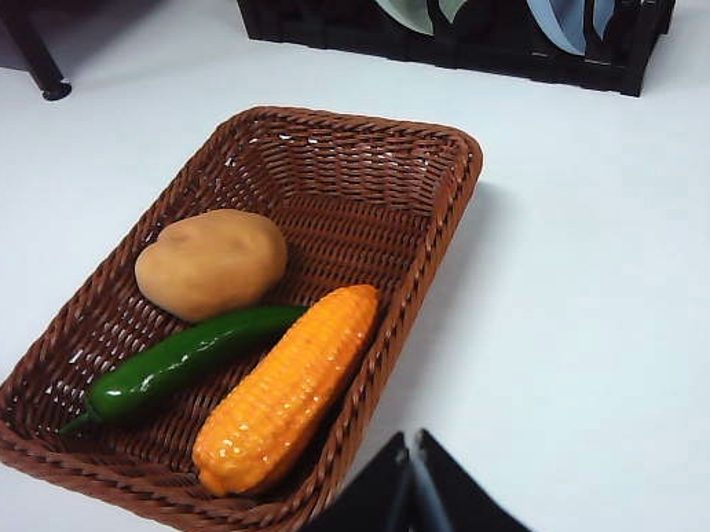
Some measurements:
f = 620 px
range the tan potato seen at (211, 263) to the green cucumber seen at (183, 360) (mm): 58
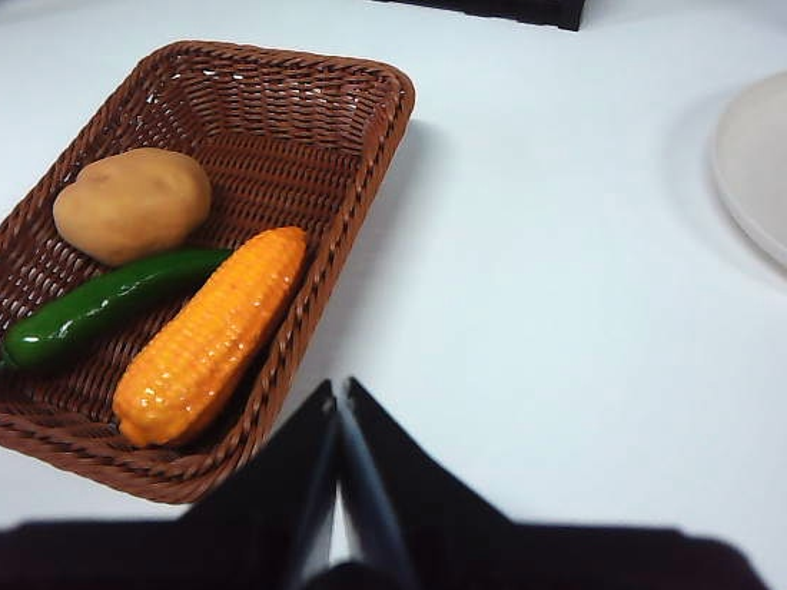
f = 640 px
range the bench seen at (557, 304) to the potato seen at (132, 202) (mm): 250
